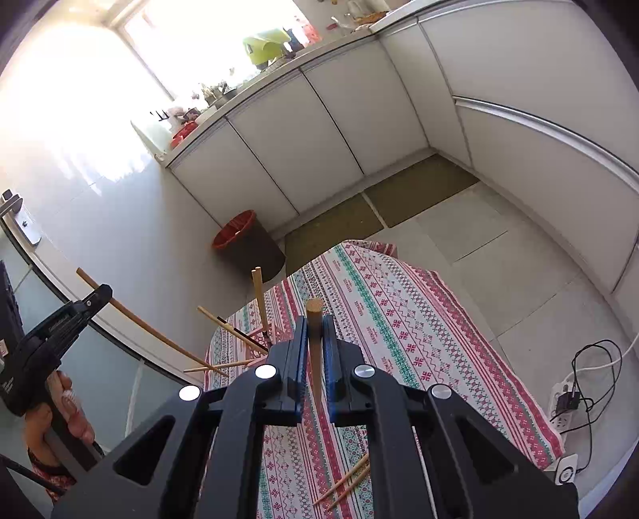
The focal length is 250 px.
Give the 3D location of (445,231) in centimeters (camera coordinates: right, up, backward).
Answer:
(48.3, 12.1, -81.5)

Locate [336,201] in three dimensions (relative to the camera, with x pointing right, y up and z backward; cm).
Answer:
(11.7, 33.8, -130.4)

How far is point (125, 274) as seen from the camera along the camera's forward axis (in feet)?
2.02

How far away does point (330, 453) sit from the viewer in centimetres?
30.9

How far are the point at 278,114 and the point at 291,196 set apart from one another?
434 millimetres

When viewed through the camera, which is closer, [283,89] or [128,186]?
[128,186]

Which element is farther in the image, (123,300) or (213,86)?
(213,86)

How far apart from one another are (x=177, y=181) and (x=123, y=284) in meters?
0.70

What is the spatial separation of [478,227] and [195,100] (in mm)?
1814

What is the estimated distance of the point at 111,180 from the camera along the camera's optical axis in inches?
25.85

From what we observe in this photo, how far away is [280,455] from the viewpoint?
0.34 metres

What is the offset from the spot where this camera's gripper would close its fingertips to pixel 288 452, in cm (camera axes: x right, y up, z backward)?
(-4.8, -29.7, -21.0)

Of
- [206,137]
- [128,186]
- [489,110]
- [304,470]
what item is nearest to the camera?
[304,470]

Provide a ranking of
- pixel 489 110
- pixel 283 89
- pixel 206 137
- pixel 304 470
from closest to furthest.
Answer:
pixel 304 470
pixel 489 110
pixel 283 89
pixel 206 137

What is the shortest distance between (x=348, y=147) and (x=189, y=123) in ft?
2.94

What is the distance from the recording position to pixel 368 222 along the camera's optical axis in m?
1.10

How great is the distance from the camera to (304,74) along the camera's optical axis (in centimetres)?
84.6

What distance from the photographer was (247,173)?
1.13 metres

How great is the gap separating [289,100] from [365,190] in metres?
0.62

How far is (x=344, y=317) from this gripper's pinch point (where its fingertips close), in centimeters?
37.3

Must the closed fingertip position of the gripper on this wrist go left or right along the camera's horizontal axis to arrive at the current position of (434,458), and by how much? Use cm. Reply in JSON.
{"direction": "right", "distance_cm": 3.0}

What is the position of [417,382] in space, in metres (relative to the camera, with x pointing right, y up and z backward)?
(0.158, -0.183, -0.324)

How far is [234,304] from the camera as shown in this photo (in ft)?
3.64

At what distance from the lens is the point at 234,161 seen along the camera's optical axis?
1.08 m

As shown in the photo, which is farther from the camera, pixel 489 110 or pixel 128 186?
pixel 128 186

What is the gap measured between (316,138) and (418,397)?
3.867ft

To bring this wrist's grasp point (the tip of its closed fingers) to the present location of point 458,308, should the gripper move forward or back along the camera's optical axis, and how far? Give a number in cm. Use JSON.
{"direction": "forward", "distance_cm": 25.4}
